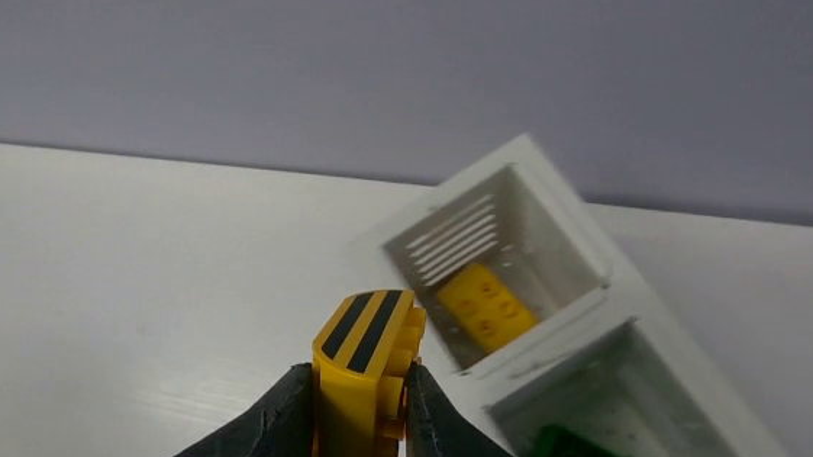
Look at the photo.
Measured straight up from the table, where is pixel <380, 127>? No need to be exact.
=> 7 cm.
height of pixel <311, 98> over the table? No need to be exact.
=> 9 cm.
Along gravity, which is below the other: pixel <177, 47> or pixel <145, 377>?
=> Pixel <145, 377>.
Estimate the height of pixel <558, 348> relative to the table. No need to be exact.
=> 13 cm.
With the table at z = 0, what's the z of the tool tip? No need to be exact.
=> 24 cm.
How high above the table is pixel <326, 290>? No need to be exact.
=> 0 cm.
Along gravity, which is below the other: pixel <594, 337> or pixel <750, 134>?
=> Pixel <750, 134>.
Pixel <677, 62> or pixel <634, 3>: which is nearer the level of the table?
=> Pixel <677, 62>.
